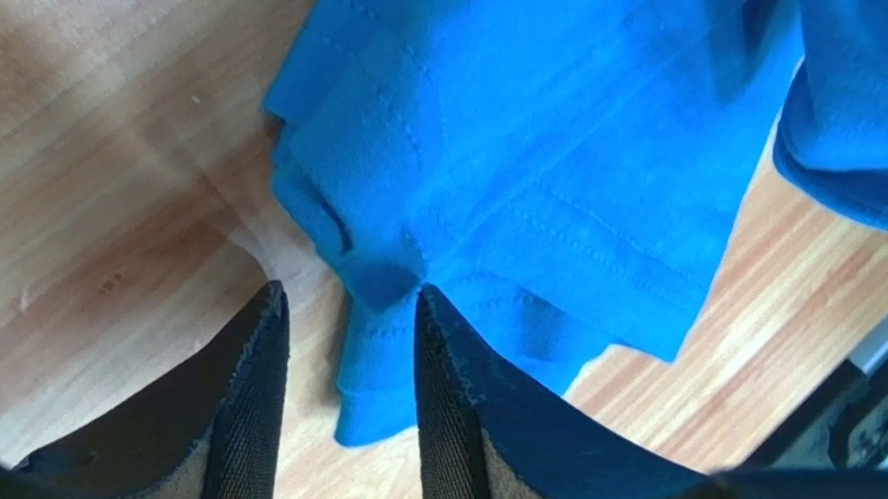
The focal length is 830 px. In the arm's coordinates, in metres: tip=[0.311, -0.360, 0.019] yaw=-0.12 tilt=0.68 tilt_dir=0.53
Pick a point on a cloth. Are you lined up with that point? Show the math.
Cloth: at (529, 93)
Going straight down, the gripper lands at: (348, 306)
Error right in the image: about 0.036 m
Error up in the image: about 0.035 m
Image right, in the arm's axes = (cos(yaw), sin(yaw)) = (cos(-0.12), sin(-0.12)) = (0.993, -0.120)
Image up, in the arm's axes = (-sin(yaw), cos(yaw)) = (0.120, 0.993)
Move = error right * image right + error up * image up = 0.036 * (0.993, -0.120) + 0.035 * (0.120, 0.993) = (0.040, 0.030) m
New position = tip + move = (0.311, -0.360) + (0.040, 0.030) = (0.351, -0.330) m
Distance to move = sqrt(0.040^2 + 0.030^2) = 0.050 m
Lined up (within 0.02 m)? 0.050 >= 0.02, so no
